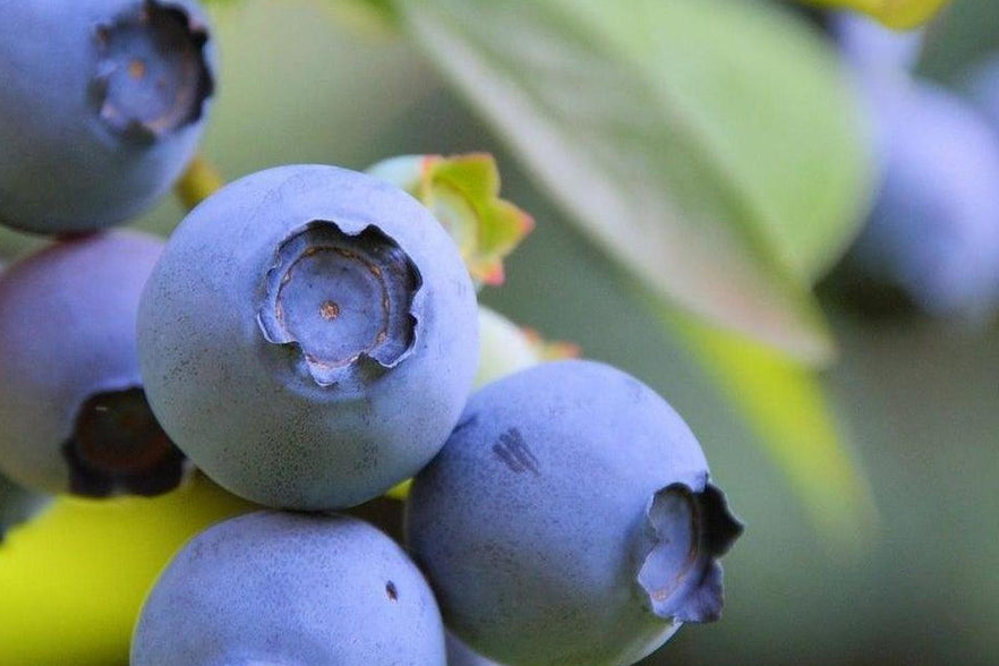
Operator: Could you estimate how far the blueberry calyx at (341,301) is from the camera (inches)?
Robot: 4.3 inches
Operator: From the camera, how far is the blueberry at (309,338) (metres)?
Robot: 0.110 metres
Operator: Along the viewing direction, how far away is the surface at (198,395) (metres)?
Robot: 0.110 metres
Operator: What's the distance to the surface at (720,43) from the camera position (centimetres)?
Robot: 21.6 centimetres
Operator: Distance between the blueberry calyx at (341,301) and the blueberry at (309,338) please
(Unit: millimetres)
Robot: 2 millimetres
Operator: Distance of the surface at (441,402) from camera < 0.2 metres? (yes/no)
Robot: Yes
